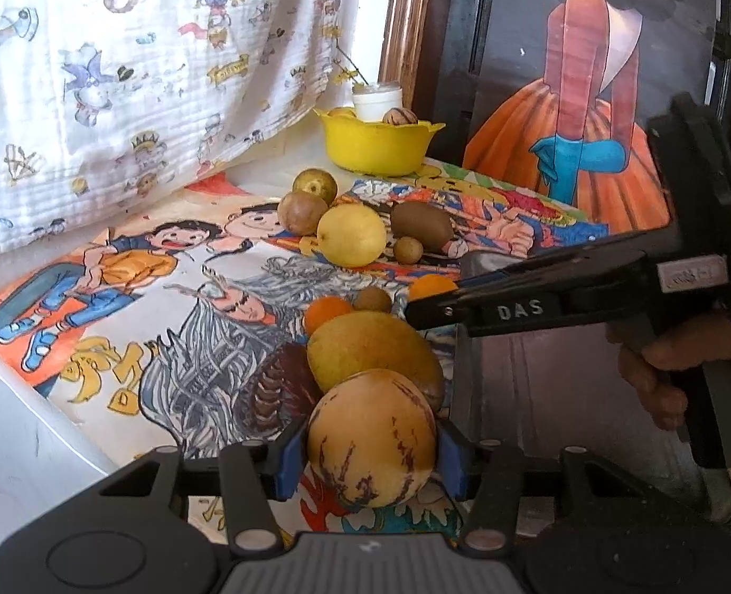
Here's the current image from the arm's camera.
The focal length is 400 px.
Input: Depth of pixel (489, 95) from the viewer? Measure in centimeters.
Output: 83.3 cm
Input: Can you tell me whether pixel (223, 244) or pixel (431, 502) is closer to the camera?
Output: pixel (431, 502)
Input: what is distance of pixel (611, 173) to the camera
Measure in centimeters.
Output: 81.0 cm
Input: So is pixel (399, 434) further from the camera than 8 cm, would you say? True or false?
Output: true
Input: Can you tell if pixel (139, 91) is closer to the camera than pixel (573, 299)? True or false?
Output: false
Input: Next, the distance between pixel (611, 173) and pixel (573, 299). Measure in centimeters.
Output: 90.7 cm
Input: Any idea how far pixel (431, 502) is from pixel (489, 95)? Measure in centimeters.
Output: 93.5 cm
